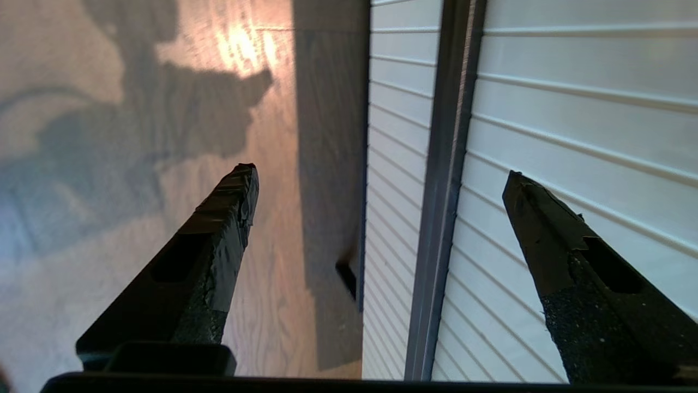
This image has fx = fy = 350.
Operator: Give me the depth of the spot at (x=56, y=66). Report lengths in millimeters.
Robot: That's 341 mm.
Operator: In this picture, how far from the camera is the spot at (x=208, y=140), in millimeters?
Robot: I'd say 416 mm.
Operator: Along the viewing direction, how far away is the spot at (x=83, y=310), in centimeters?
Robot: Approximately 43.9 cm.
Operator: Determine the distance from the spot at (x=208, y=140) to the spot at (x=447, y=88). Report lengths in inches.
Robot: Around 12.2 in, point to point.
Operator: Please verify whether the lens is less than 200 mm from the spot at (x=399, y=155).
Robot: no
